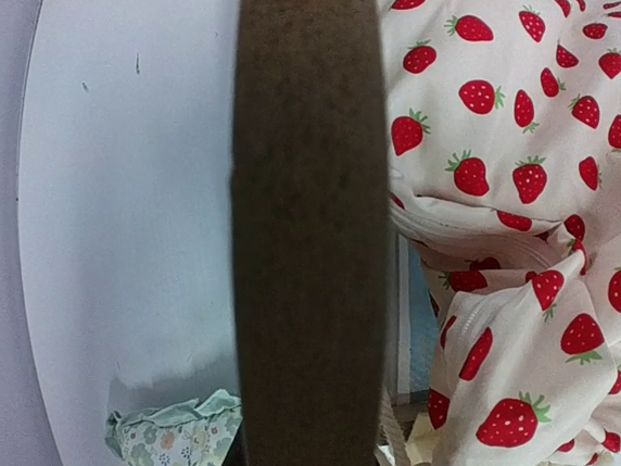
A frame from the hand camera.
Subtracting the depth of the point at (x=459, y=233) from that of the point at (x=92, y=122) gives 15cm.
The camera is separated from the point at (x=180, y=154) by 30cm.
From the camera, the point at (x=118, y=72) is more distant than the point at (x=507, y=312) by 19cm.
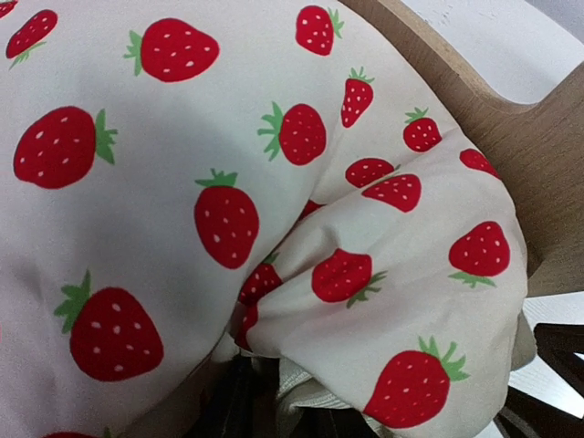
The camera is separated from the point at (x=265, y=229) by 7cm.
From the camera, the point at (x=459, y=85) is more distant than the point at (x=273, y=227) by 3cm.
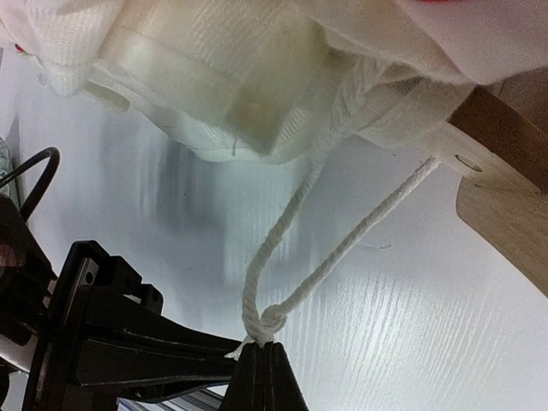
The camera is separated from the point at (x=365, y=391) by 15cm.
From the camera, the point at (x=147, y=218) is more distant than the point at (x=453, y=175) by 9cm.
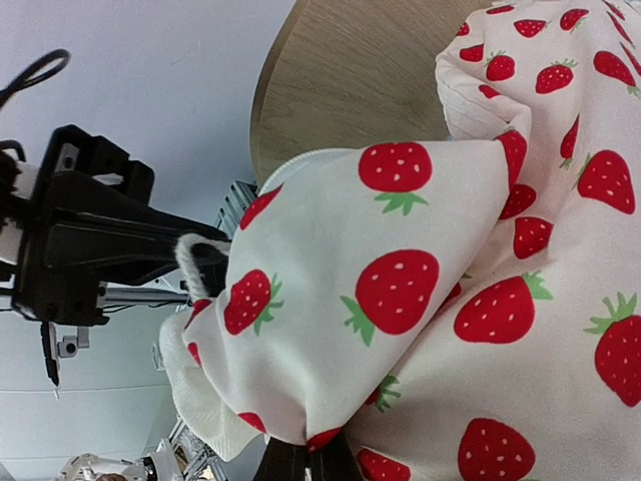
The camera is separated from the point at (x=114, y=168) by 17cm.
From the camera, the point at (x=52, y=181) is more distant than the point at (x=378, y=312) by 5cm.
